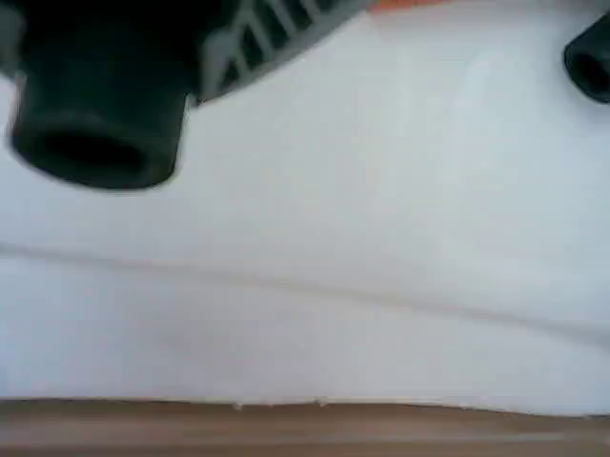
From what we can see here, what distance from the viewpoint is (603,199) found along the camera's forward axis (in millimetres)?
188

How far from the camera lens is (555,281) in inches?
7.44

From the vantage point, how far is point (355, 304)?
20.7 centimetres
